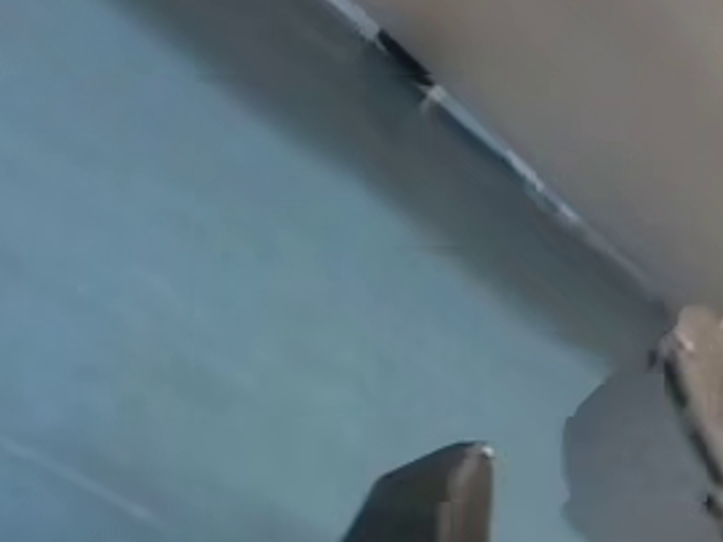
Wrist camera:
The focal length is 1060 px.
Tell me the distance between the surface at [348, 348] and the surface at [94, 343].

Just about 0.11 metres.

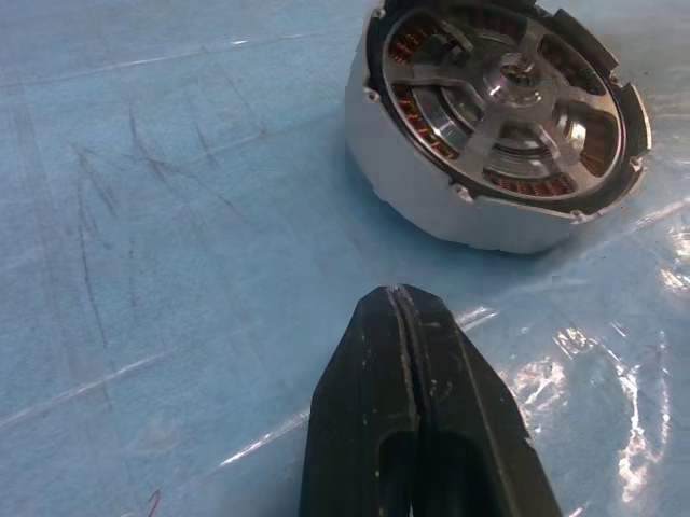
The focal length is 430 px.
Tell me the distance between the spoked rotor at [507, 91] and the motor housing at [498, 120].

Just about 0.01 metres.

